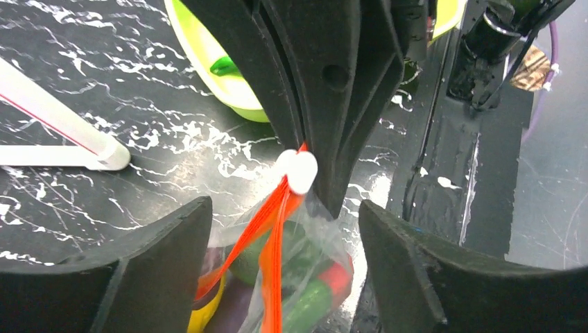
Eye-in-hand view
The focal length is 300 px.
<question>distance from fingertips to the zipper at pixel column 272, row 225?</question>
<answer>My estimate: 35 mm.</answer>
